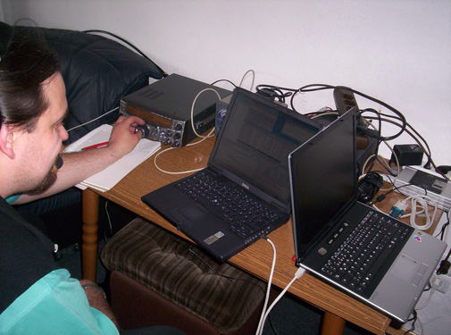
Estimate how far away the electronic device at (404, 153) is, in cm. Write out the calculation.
Edges: (391, 155), (423, 154)
Real size ≈ 11.0 cm
Size in the image = √((423 - 391)² + (155 - 154)²) = 32 px
Focal length ≈ 480 px
Distance from the camera = focal length · real size / size in the image = 480 · 11.0 / 32 = 165.0 cm
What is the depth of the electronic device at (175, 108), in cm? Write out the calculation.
Edges: (124, 97), (214, 124)
Real size ≈ 35.9 cm
Size in the image = √((214 - 124)² + (124 - 97)²) = 94 px
Distance from the camera = focal length · real size / size in the image = 480 · 35.9 / 94 = 183.3 cm
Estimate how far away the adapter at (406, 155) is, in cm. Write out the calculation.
Edges: (391, 155), (423, 154)
Real size ≈ 11.0 cm
Size in the image = √((423 - 391)² + (155 - 154)²) = 32 px
Distance from the camera = focal length · real size / size in the image = 480 · 11.0 / 32 = 165.0 cm
